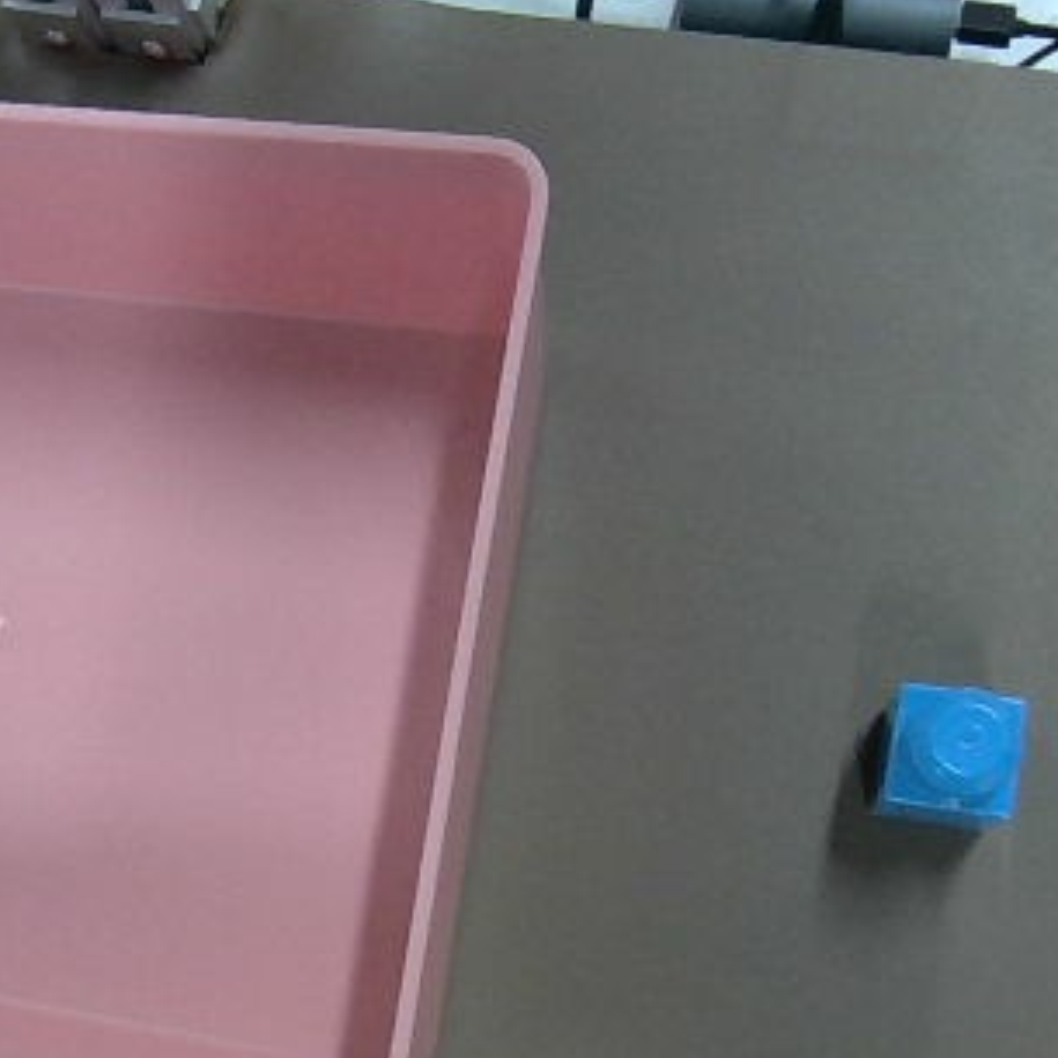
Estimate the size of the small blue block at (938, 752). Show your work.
Actual span ≈ 3.1 cm
Opposite edges: (891, 745), (1021, 766)
Apparent span = √((1021 − 891)² + (766 − 745)²) = 132 px
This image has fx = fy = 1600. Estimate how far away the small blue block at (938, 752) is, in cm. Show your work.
Depth = focal length × actual span / apparent span = 1600 × 3.1 / 132 = 37.6 cm
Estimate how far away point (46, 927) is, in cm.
48.0
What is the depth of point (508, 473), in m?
0.389
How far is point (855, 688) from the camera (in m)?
0.450
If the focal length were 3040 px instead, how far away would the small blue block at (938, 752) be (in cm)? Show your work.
Depth = focal length × actual span / apparent span = 3040 × 3.1 / 132 = 71.4 cm
